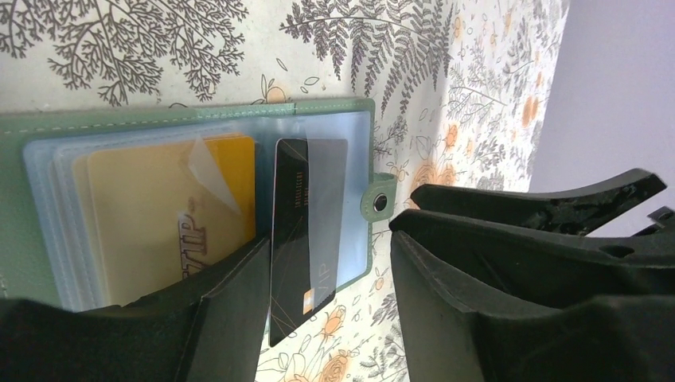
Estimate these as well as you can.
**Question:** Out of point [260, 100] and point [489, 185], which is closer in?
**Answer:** point [260, 100]

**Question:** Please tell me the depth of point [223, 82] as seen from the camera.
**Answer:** 0.12m

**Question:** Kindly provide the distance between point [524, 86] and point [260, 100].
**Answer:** 0.39m

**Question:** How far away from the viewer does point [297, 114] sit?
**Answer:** 0.15m

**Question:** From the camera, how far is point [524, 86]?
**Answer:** 0.42m

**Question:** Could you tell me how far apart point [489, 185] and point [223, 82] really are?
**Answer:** 0.34m

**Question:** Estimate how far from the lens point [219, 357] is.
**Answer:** 0.08m

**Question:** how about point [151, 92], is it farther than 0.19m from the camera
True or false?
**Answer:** false

